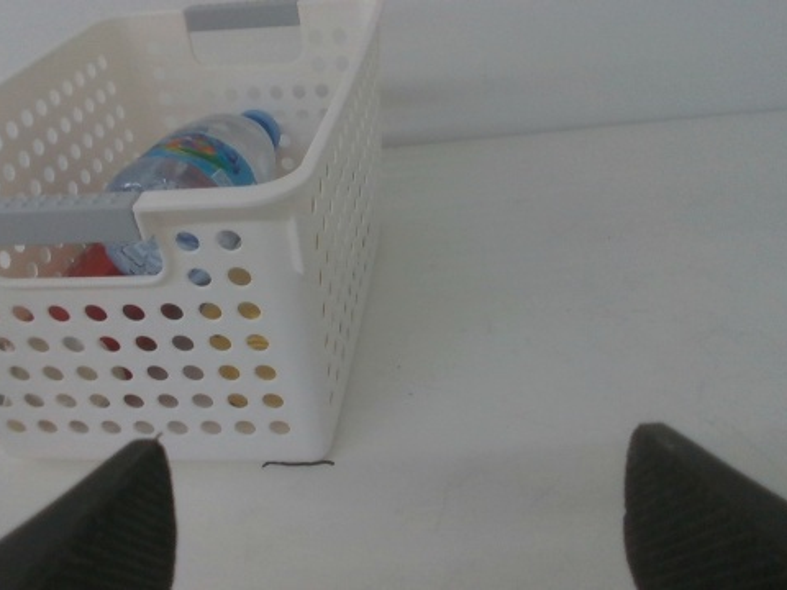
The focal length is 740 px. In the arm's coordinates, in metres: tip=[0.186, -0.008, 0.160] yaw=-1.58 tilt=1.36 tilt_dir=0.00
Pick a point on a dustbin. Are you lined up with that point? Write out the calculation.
Dustbin: at (318, 261)
Spot straight below the gripper: below the picture
Error right in the picture ≈ -0.029 m
Error up in the picture ≈ 0.162 m
Picture right, in the arm's axes = (cos(yaw), sin(yaw)) = (cos(-1.58), sin(-1.58)) = (-0.009, -1.000)
Picture up, in the arm's axes = (-sin(yaw), cos(yaw)) = (1.000, -0.009)
Move = error right · picture right + error up · picture up = -0.029 · (-0.009, -1.000) + 0.162 · (1.000, -0.009) = (0.162, 0.028) m
Goal = tip + move = (0.186, -0.008) + (0.162, 0.028) = (0.348, 0.020) m
Distance to move = √(0.162² + 0.028²) = 0.164 m
Lined up (within 0.02 m)? 0.164 ≥ 0.02, so no
